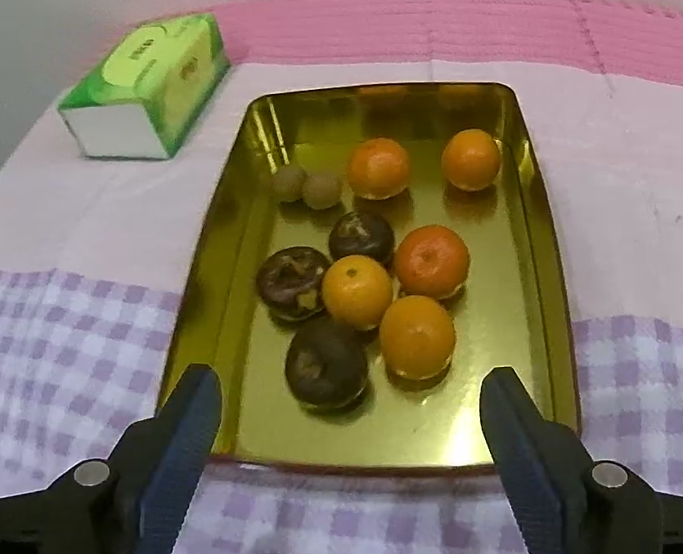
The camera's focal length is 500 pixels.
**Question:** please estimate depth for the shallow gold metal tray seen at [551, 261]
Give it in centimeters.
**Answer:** about 23.2 cm

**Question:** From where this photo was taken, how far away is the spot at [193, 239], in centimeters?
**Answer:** about 32.0 cm

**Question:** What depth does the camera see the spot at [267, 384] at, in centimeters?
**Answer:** about 26.0 cm

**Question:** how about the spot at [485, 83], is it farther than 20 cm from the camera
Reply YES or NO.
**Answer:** YES

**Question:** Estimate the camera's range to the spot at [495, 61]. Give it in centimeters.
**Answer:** about 39.5 cm

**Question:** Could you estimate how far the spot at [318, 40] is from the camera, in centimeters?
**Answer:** about 45.0 cm

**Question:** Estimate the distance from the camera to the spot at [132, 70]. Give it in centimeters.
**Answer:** about 35.2 cm

